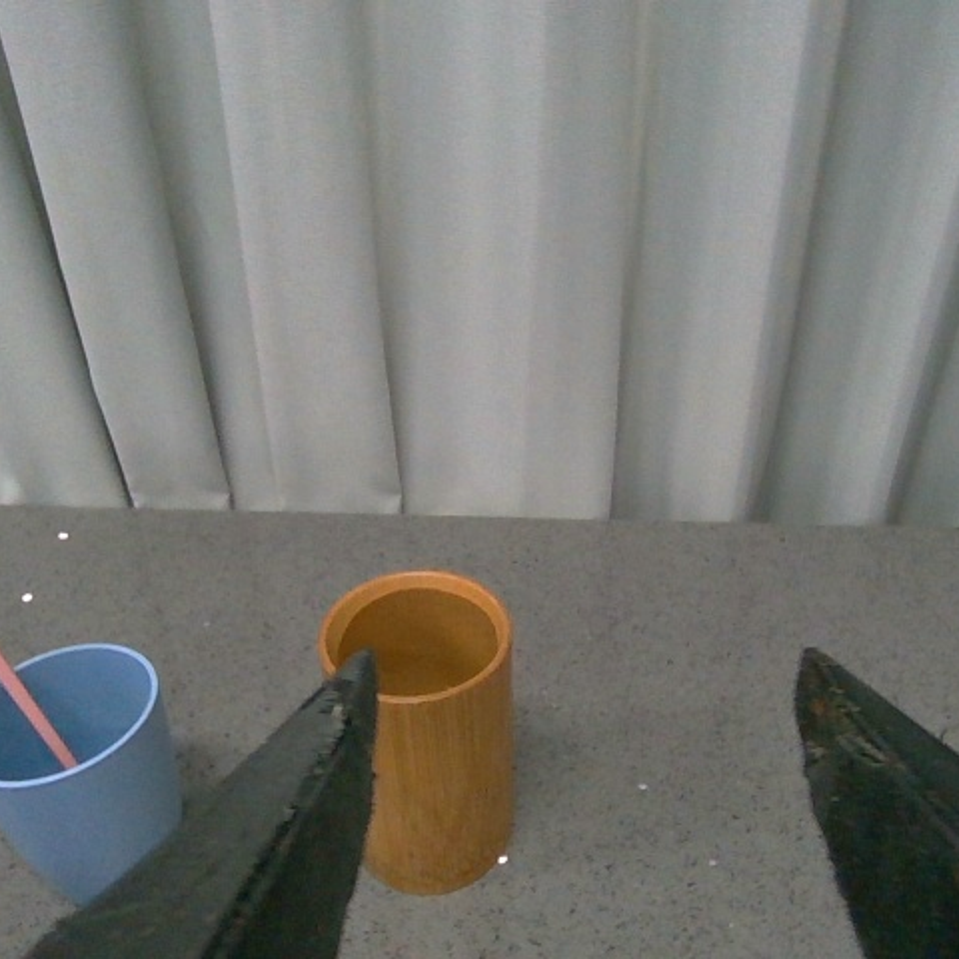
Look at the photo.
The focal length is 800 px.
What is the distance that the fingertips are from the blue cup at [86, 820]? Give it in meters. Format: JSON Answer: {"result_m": 0.302}
